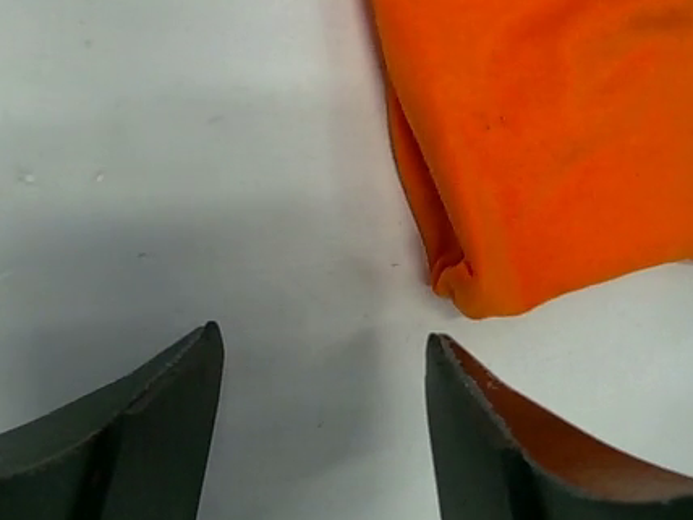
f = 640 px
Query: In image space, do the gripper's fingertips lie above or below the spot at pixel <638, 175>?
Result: Below.
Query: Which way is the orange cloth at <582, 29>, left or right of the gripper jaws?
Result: Right.
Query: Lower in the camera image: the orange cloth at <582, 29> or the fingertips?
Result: The fingertips.
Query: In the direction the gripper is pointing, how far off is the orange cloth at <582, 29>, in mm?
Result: 103 mm.
